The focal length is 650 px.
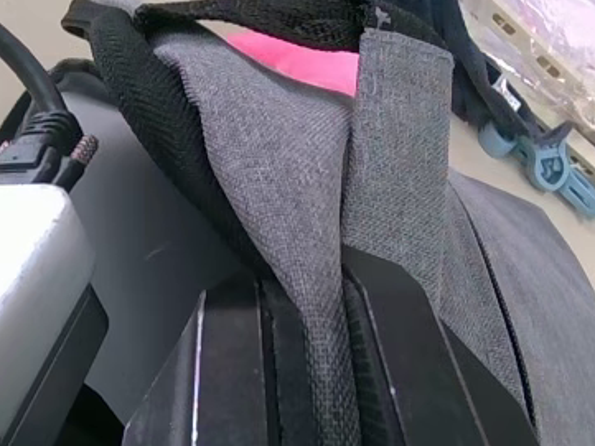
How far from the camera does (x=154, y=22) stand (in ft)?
0.39

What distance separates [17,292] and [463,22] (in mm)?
399

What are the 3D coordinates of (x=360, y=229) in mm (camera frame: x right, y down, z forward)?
(9, 1, 100)

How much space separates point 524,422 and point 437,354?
0.033 ft

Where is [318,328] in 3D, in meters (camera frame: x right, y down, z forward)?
(0.002, 0.012, 0.075)

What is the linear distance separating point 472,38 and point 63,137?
0.38 meters

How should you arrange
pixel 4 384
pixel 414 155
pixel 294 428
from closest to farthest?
1. pixel 294 428
2. pixel 4 384
3. pixel 414 155

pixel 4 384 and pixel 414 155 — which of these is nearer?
pixel 4 384

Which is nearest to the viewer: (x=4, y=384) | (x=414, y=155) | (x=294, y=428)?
(x=294, y=428)

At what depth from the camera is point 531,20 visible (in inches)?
18.86

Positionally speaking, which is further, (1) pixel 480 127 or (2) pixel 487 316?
(1) pixel 480 127

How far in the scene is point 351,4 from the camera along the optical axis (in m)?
0.13

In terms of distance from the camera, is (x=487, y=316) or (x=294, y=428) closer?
(x=294, y=428)

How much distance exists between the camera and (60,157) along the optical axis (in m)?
0.12

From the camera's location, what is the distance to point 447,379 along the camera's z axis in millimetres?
65

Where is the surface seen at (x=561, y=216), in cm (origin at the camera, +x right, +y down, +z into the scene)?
(17.3, -0.4, 44.7)

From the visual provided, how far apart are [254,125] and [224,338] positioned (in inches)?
1.65

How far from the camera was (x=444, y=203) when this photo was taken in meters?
0.11

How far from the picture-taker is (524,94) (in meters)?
0.46

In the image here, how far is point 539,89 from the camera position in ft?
1.51

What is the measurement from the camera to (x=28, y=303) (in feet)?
0.29

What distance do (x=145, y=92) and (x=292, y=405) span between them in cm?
5.8
